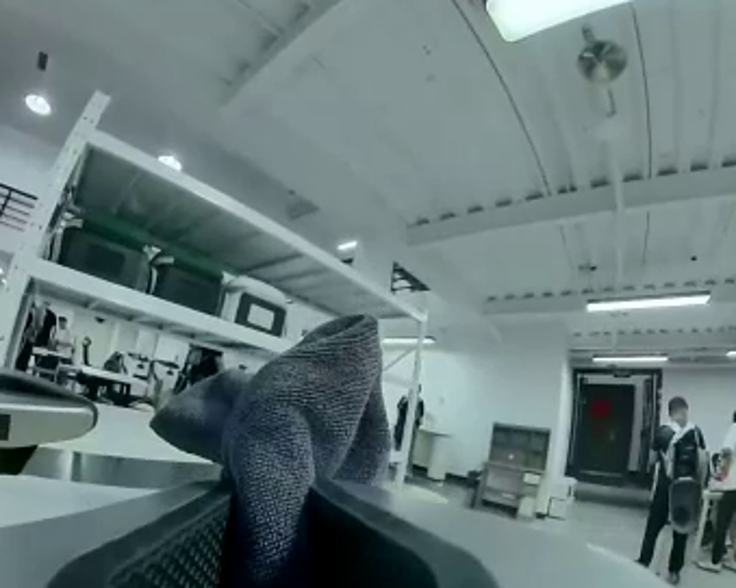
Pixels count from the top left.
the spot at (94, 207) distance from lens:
1.06 metres
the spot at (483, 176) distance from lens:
2.39 metres
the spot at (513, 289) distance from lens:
4.20 metres
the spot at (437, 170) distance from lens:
2.38 metres
